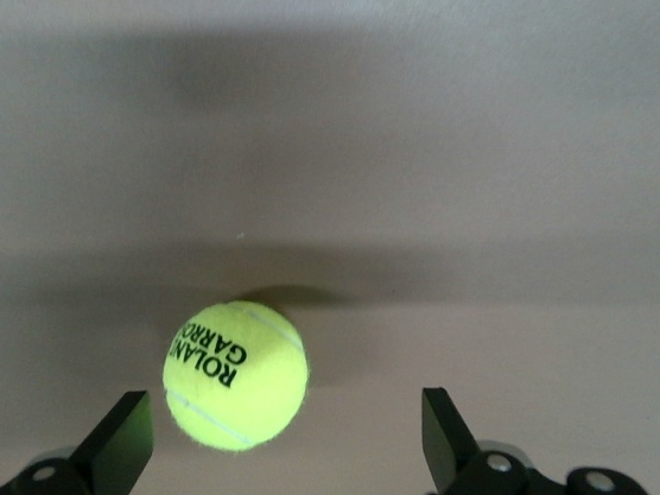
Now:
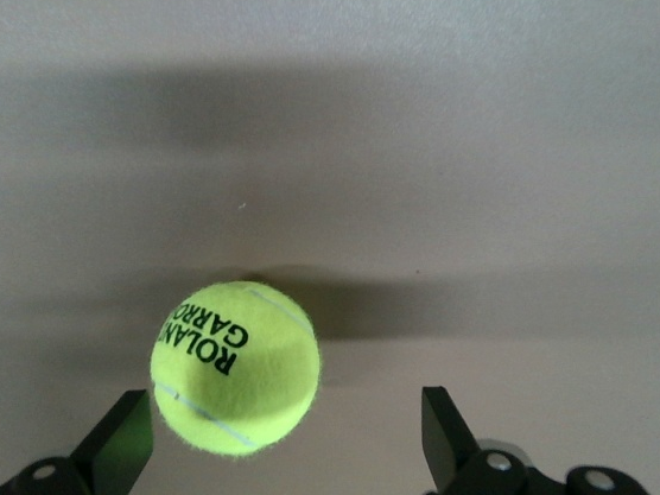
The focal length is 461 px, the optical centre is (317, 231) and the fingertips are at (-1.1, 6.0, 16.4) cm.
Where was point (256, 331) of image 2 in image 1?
[253, 350]
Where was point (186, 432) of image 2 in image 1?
[195, 433]
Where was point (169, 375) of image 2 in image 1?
[179, 386]
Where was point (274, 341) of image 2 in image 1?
[268, 358]
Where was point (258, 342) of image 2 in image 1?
[254, 359]
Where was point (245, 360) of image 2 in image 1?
[244, 375]
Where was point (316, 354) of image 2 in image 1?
[304, 366]
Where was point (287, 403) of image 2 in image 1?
[279, 409]
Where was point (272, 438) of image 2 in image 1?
[266, 437]
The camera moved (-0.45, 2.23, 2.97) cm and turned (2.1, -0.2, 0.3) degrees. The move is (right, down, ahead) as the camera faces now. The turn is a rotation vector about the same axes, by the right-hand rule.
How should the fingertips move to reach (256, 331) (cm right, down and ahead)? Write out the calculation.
In image 1: (253, 350)
Lens distortion: small
With the camera's turn undone = (253, 350) rotated by (-2.1, 0.2, -0.3) degrees = (255, 368)
Disparity in y = 368 - 331 = 37 px
Pixels from centre = 368 - 231 = 137 px
Depth = (focal length * move down - pixels from centre * move ahead) / disparity = (461 * 2.23 - 137 * 2.97) / 37 = (1028.03 - 406.89) / 37 = 621.14 / 37 = 16.8 cm
Right of the camera = (x - centre x) * depth / focal length = (256 - 317) * 16.8 / 461 = -2.2 cm
Down from the camera = (y - centre y) * depth / focal length = (331 - 231) * 16.8 / 461 = 3.6 cm
Offset = (right, down, depth) - fingertips = (-2.2, 3.6, 16.8) - (-1.1, 6.0, 16.4) = (-1.1, -2.4, 0.4) cm
Between the fingers? no
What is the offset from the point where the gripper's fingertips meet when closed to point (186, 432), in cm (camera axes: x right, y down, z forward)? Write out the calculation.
In image 1: (195, 433)
Lens distortion: small
With the camera's turn undone = (195, 433) rotated by (-2.1, 0.2, -0.3) degrees = (196, 454)
Disparity in y = 454 - 432 = 22 px
Pixels from centre = 454 - 231 = 223 px
Depth = (focal length * move down - pixels from centre * move ahead) / disparity = (461 * 2.23 - 223 * 2.97) / 22 = (1028.03 - 662.31) / 22 = 365.72 / 22 = 16.6 cm
Right of the camera = (x - centre x) * depth / focal length = (186 - 317) * 16.6 / 461 = -4.7 cm
Down from the camera = (y - centre y) * depth / focal length = (432 - 231) * 16.6 / 461 = 7.2 cm
Offset = (right, down, depth) - fingertips = (-4.7, 7.2, 16.6) - (-1.1, 6.0, 16.4) = (-3.6, 1.2, 0.2) cm
Between the fingers? maybe
